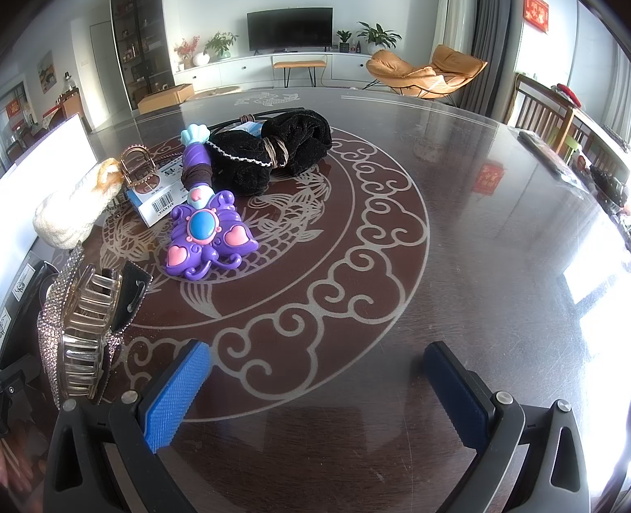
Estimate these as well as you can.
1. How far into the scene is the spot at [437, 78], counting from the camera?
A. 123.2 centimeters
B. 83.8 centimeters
A
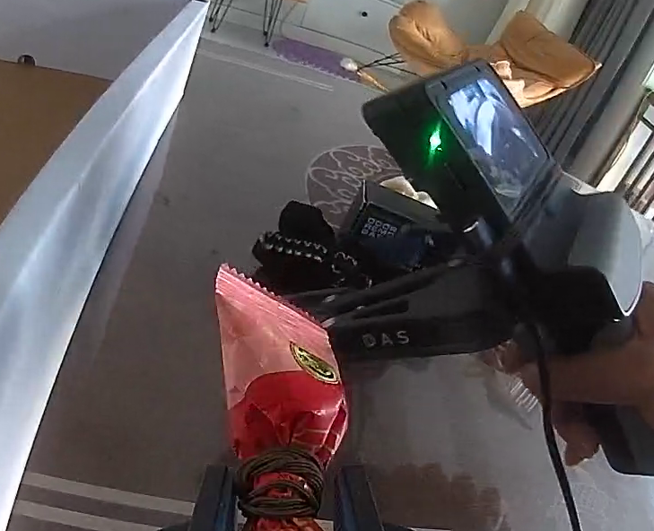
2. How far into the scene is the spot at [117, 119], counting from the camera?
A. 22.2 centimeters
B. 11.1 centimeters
A
